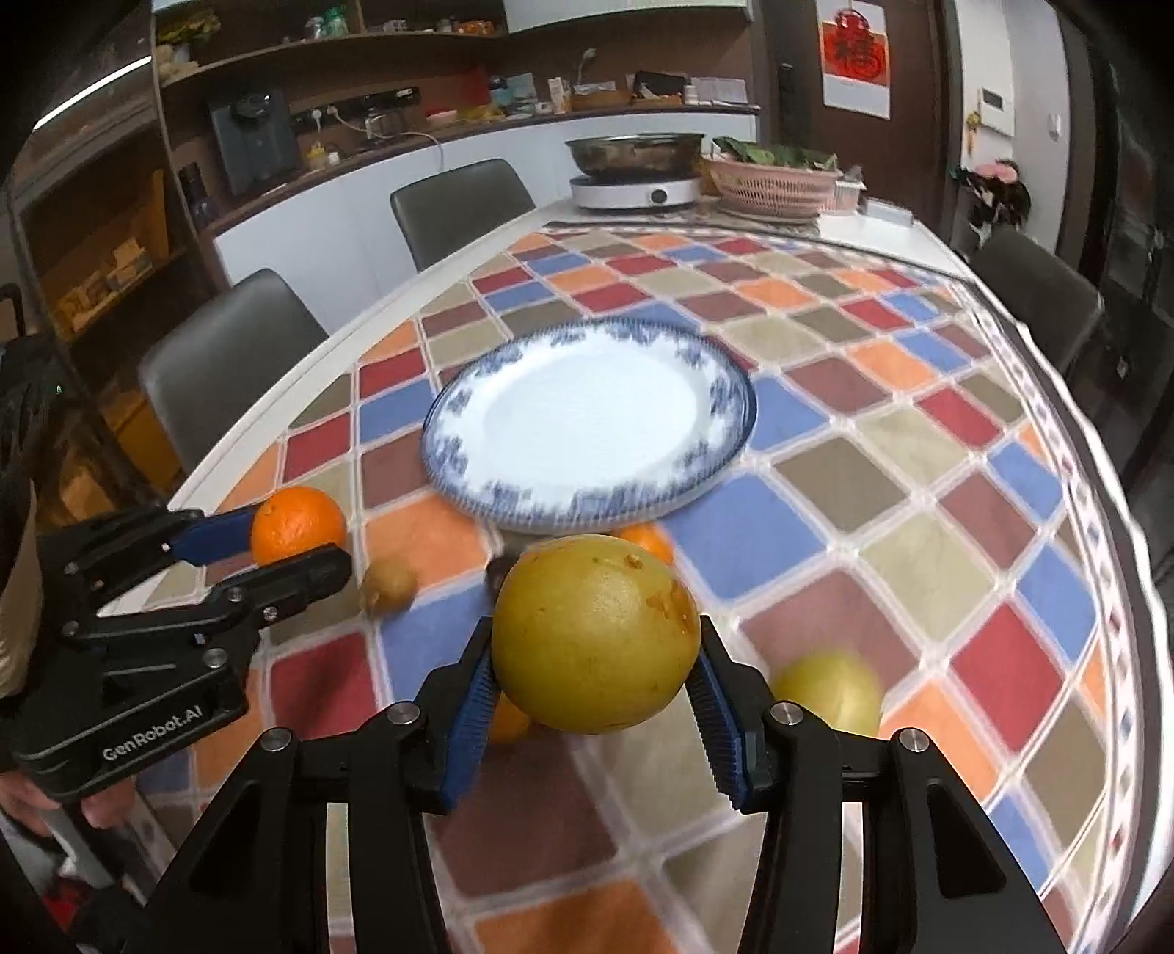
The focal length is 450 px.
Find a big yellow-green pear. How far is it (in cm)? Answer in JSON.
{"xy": [594, 635], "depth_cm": 8.6}
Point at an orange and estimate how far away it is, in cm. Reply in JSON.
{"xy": [297, 525], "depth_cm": 13.0}
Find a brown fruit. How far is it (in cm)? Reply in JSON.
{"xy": [389, 584], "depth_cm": 19.7}
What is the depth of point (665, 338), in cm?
33.1
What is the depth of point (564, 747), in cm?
16.1
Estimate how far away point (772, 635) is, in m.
0.181
